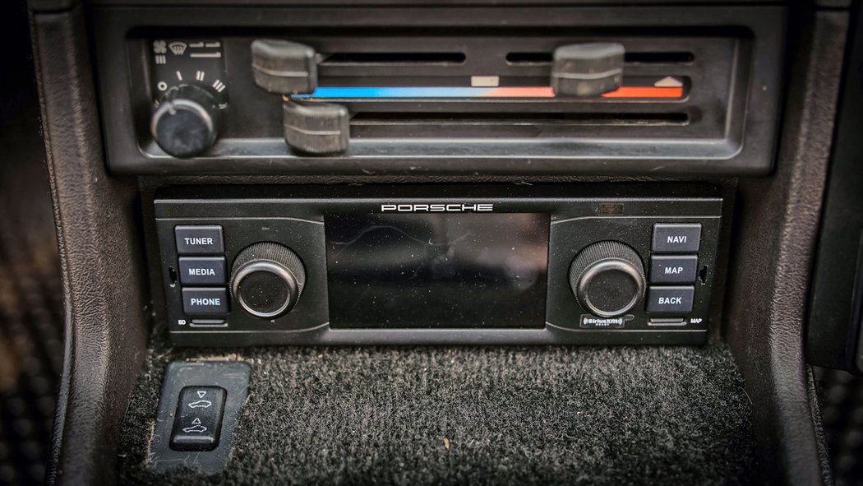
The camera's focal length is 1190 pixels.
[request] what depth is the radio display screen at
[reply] 15.9 inches.
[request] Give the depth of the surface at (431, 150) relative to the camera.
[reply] 14.8 inches.
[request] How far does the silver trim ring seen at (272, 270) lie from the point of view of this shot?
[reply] 15.4 inches.
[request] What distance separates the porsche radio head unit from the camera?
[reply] 15.9 inches.
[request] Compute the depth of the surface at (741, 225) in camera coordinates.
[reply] 15.7 inches.
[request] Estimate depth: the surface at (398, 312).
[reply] 16.1 inches.
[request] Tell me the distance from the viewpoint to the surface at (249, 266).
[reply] 15.5 inches.
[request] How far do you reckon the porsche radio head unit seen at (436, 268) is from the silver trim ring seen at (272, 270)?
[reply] 2.2 inches.
